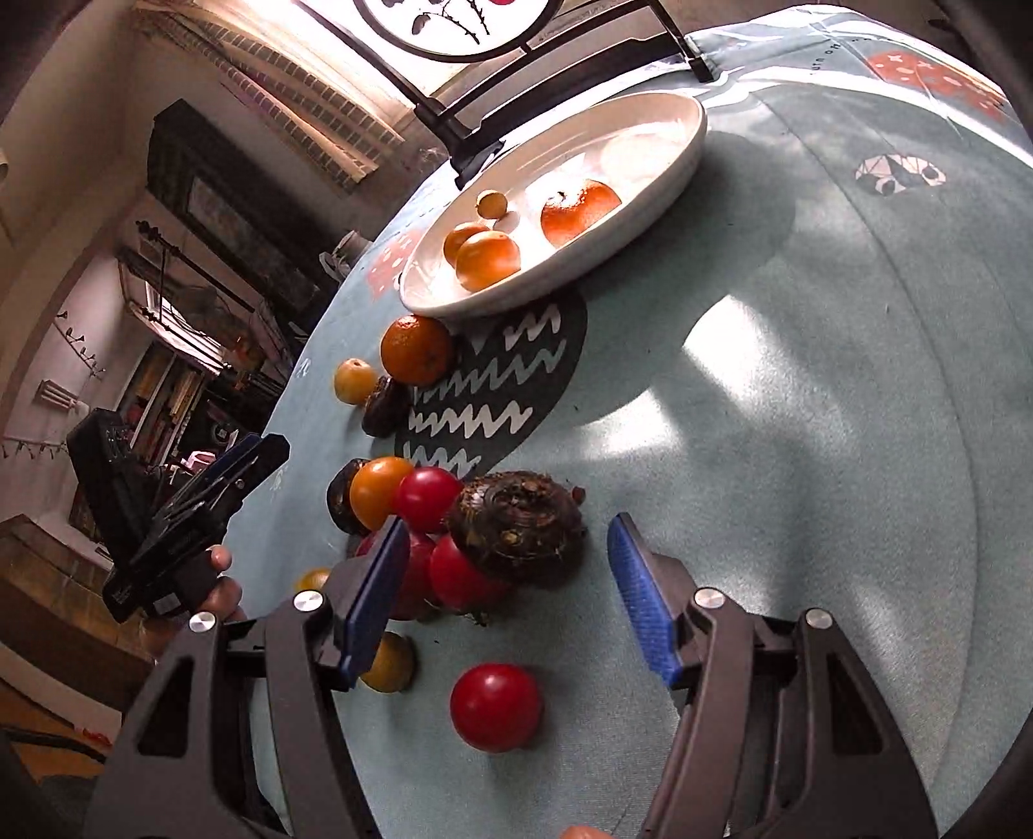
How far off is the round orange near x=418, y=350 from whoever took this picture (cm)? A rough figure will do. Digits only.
23
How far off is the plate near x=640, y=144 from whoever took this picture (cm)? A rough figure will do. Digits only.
23
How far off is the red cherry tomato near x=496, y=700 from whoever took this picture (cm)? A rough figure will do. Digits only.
9
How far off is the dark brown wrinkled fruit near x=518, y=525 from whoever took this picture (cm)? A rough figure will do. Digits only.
12
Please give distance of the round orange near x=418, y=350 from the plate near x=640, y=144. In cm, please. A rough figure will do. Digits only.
22
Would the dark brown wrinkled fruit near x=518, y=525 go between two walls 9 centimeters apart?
Yes.
